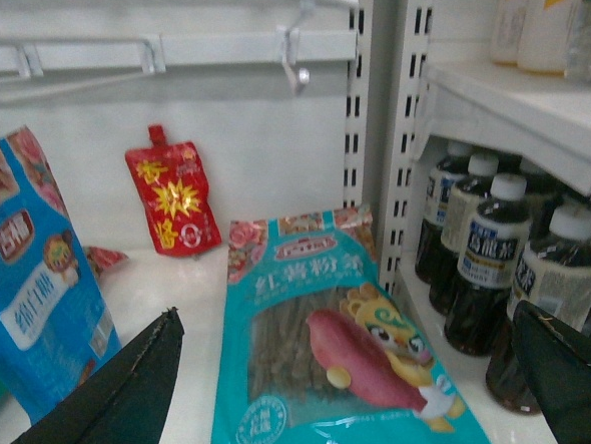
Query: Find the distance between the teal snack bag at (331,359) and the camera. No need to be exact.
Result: Close to 332 millimetres.
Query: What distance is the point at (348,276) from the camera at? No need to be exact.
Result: Approximately 425 millimetres.
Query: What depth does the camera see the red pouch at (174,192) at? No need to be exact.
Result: About 536 millimetres from the camera.
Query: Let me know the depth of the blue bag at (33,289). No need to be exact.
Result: 290 millimetres from the camera.
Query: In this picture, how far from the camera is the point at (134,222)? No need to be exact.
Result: 567 millimetres, roughly.
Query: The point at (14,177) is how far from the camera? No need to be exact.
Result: 297 millimetres, roughly.
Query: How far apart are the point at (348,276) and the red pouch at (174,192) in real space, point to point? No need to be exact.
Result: That's roughly 259 millimetres.
